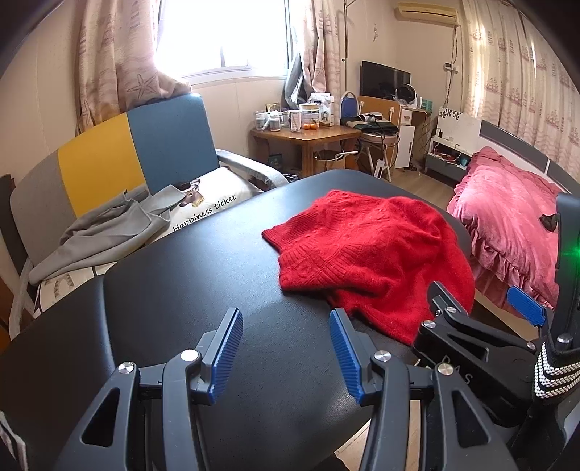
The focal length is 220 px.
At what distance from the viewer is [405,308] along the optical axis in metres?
0.33

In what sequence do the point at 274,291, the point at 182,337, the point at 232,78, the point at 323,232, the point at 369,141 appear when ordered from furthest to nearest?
1. the point at 369,141
2. the point at 232,78
3. the point at 323,232
4. the point at 274,291
5. the point at 182,337

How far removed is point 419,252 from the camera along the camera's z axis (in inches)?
14.44

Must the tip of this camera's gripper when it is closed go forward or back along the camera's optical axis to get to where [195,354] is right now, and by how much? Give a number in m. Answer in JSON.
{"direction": "back", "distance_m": 0.054}

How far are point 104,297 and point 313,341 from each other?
1.496 ft

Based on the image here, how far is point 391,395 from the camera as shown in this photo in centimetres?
5.6

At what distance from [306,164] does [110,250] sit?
1084 mm

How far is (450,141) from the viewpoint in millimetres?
1835

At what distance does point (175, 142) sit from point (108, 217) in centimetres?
45.1

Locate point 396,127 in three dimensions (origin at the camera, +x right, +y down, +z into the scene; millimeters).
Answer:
(961, -1079, 1548)

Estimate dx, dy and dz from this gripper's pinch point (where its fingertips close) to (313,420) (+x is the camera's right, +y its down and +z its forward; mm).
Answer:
(35, 183, 93)

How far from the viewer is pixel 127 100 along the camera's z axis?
0.65 metres

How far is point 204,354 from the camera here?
0.08 meters

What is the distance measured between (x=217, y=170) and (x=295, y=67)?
1.06 m

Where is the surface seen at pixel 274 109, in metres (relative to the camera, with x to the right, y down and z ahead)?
(-0.081, -0.983, 1.321)

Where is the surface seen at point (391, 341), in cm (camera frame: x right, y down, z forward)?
(16.5, 14.2, 29.8)

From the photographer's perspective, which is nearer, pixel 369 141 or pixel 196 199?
pixel 196 199

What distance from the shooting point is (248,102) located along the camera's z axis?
1.24 meters

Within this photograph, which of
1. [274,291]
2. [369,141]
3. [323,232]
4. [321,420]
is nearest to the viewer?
[321,420]

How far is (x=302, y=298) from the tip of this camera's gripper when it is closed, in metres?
0.25

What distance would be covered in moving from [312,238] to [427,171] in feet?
8.44

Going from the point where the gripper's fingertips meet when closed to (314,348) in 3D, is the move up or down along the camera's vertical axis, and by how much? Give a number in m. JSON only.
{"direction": "down", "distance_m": 0.109}

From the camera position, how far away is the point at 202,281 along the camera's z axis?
40.5 cm

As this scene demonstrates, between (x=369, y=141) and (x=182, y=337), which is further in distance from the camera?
(x=369, y=141)

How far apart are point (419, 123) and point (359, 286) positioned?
275.8 centimetres

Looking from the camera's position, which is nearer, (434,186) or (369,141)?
(369,141)

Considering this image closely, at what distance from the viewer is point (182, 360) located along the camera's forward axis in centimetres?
7.3
